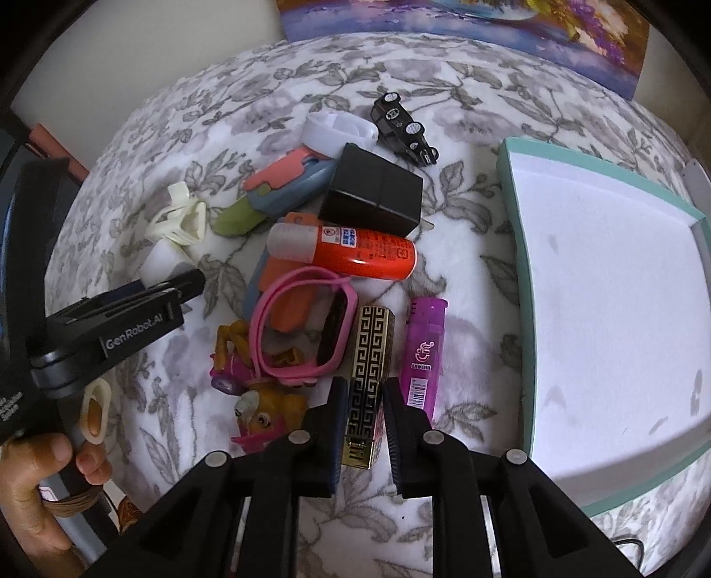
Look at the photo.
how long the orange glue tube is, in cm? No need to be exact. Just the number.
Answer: 8
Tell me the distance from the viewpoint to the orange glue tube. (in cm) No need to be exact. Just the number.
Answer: 13
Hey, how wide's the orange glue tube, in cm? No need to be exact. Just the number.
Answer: 2
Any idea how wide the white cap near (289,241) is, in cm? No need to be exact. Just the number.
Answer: 2
